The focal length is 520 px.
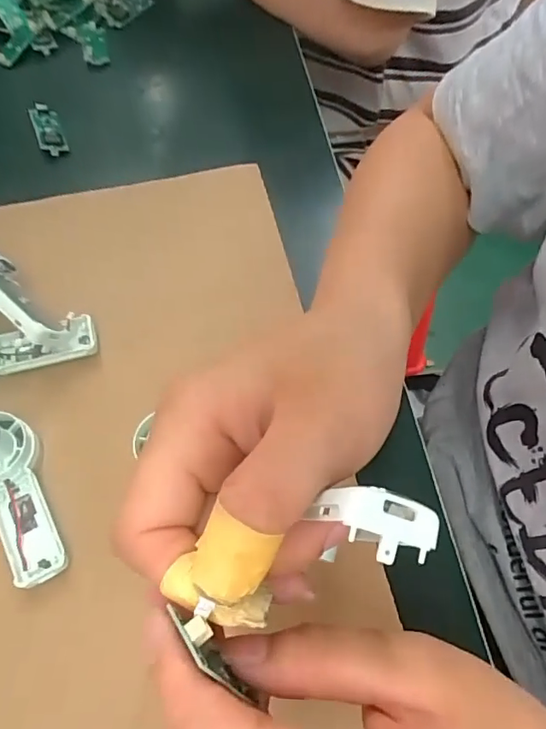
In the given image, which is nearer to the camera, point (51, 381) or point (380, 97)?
point (51, 381)

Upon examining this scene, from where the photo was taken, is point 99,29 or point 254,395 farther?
point 99,29

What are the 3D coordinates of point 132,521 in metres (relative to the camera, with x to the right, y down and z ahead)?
(-0.036, 0.041, 0.130)

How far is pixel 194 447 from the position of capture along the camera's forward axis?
0.14 metres

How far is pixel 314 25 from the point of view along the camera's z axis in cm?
47.3

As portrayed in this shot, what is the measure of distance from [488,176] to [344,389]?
189 mm

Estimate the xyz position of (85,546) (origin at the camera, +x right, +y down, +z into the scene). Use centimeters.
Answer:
(-9.4, 9.3, 25.4)

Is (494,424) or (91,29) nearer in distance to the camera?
(494,424)

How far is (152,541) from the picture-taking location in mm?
129

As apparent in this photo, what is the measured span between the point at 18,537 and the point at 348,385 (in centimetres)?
20.1

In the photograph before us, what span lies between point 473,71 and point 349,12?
21.8cm

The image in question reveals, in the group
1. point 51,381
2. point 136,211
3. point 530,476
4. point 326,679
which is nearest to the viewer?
point 326,679

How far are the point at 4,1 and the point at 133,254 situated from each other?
0.30 m

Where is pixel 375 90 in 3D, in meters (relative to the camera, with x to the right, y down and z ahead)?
(0.109, -0.283, 0.591)

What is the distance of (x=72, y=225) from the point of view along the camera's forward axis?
14.09 inches

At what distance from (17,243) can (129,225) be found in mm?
70

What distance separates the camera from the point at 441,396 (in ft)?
1.19

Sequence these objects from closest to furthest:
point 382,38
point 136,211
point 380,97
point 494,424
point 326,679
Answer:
point 326,679 → point 494,424 → point 136,211 → point 382,38 → point 380,97

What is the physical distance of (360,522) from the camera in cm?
11.2

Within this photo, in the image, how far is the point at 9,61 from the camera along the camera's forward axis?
0.47 meters

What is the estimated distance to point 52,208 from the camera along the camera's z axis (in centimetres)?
37.1

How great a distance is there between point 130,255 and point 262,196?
0.10m

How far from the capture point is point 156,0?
507 mm
